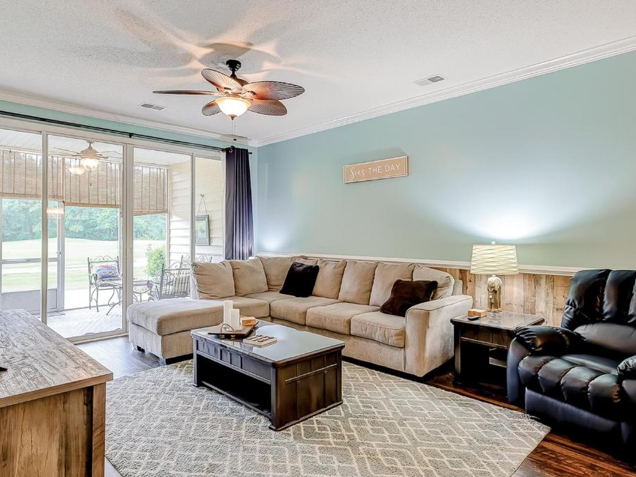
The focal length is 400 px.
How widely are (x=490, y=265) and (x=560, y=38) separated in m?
1.80

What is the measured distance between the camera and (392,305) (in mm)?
3881

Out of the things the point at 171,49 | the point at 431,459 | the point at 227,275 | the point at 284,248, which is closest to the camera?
the point at 431,459

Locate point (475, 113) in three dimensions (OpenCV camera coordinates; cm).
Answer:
(154, -123, 401)

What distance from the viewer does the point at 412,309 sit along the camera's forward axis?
11.3 ft

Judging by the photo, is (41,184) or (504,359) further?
(41,184)

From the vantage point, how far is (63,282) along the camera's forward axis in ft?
15.0

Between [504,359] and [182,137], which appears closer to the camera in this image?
[504,359]

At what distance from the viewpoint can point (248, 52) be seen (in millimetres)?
3190

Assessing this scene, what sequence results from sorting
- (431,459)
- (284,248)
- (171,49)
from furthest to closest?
(284,248) > (171,49) > (431,459)

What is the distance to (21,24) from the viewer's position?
273 cm

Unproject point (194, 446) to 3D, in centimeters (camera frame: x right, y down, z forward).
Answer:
(-74, 124, 238)

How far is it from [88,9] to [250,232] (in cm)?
392

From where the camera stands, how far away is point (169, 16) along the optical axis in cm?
264

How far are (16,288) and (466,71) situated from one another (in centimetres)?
505

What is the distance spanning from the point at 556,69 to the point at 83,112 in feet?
16.0

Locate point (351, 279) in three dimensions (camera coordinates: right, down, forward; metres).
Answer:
(0.38, 0.47, 4.63)

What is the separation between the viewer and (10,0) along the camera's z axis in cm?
245

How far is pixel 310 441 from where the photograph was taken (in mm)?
2453

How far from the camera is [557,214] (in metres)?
3.52

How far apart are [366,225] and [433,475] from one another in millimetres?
3164

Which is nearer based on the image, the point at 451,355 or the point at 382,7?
the point at 382,7

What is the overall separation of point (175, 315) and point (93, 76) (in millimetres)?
2354
